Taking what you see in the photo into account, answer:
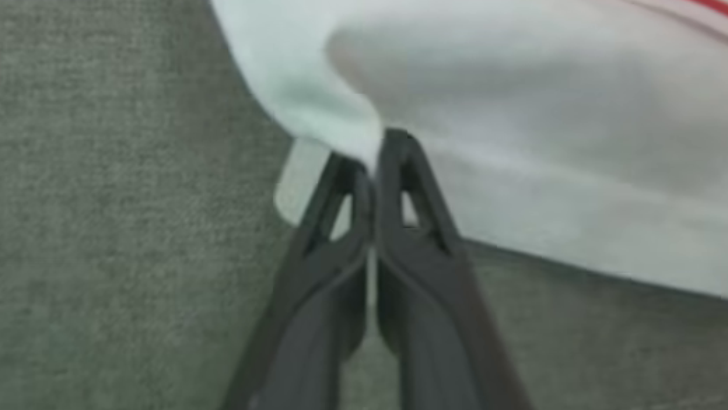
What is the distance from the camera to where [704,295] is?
5.42 inches

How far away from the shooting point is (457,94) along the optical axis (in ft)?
0.39

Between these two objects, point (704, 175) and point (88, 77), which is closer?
point (88, 77)

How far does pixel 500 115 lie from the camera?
0.397 feet

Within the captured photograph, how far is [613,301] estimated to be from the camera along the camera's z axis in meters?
0.13

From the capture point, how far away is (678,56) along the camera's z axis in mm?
126

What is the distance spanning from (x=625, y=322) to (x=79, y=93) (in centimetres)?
10.5

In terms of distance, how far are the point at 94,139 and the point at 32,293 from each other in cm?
2.4

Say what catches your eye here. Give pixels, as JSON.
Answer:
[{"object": "white band", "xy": [503, 91]}]

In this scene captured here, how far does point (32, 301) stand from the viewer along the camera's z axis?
0.10 m

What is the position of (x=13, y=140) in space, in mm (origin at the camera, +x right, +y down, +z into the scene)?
(-55, -10, 105)

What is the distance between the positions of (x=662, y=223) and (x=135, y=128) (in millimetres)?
97

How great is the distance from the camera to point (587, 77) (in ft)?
0.40

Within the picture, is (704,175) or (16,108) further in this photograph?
(704,175)

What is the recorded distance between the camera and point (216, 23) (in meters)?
0.12

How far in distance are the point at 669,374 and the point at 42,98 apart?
121 mm

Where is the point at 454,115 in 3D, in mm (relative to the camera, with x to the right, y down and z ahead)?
(16, -16, 120)
